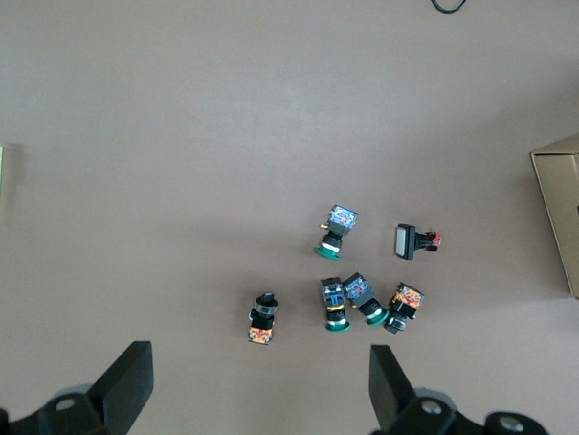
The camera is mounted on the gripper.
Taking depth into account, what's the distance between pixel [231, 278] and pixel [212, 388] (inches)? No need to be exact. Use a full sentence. From pixel [231, 278] to pixel [212, 388] it is 8in.
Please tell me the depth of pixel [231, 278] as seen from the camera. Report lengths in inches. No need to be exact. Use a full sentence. Pixel [231, 278] lies at roughly 23in from the camera.
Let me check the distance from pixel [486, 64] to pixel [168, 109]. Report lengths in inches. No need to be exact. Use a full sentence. Pixel [486, 64] and pixel [168, 109] sit about 19in from each other.
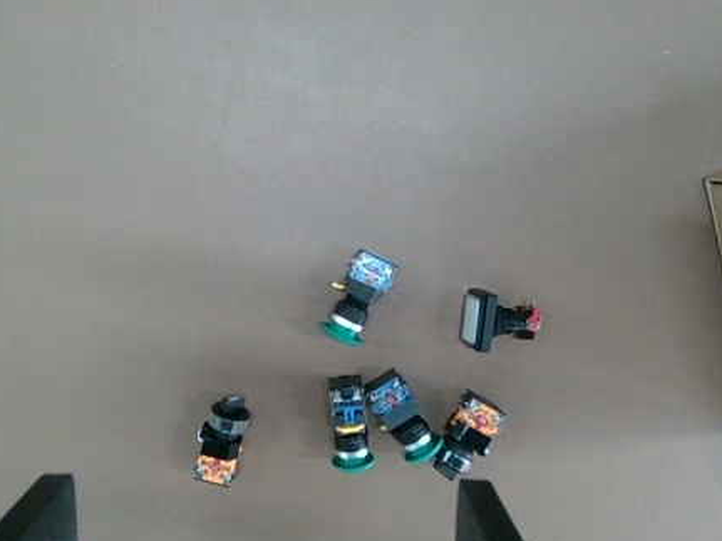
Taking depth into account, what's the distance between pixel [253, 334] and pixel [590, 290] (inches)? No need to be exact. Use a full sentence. From pixel [253, 334] to pixel [590, 290] it is 12in.
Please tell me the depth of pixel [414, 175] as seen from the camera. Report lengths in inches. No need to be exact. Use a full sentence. Pixel [414, 175] lies at roughly 22in from the camera.
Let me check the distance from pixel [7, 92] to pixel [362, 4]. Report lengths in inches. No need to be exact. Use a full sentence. Pixel [7, 92] and pixel [362, 4] sit about 12in from each other.
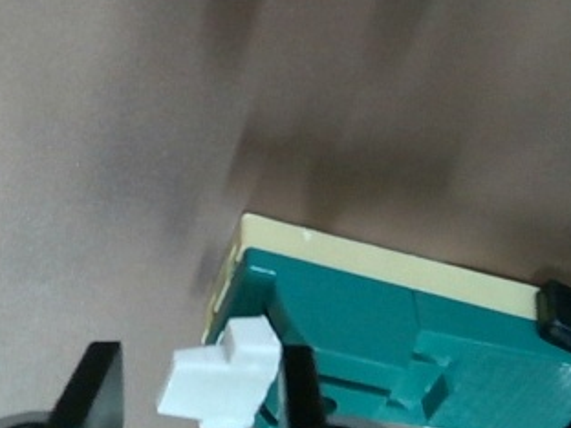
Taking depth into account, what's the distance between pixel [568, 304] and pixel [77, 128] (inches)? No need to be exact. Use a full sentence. From pixel [568, 304] to pixel [77, 128] it is 6in.
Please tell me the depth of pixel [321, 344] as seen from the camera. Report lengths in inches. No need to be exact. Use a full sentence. Pixel [321, 344] lies at roughly 7in from the camera.
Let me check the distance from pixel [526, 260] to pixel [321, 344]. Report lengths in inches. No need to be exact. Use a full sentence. Pixel [526, 260] and pixel [321, 344] sit about 3in from each other.
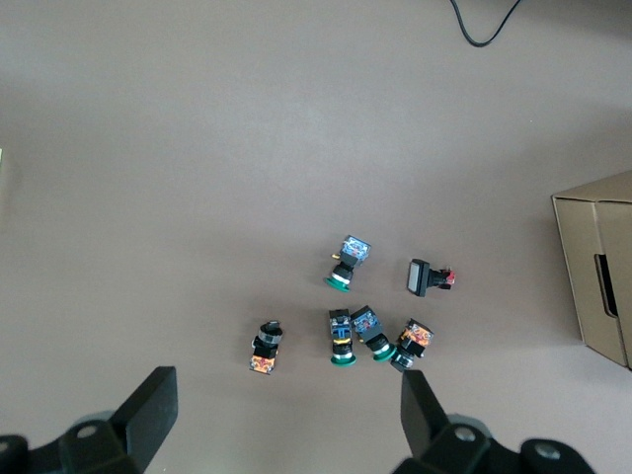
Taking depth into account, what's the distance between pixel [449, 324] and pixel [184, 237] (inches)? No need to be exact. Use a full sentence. From pixel [449, 324] to pixel [184, 237] it is 17in.
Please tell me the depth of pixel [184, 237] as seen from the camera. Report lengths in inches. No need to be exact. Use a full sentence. Pixel [184, 237] lies at roughly 22in from the camera.
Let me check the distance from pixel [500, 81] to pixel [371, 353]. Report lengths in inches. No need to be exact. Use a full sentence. Pixel [500, 81] and pixel [371, 353] sit about 17in from each other.
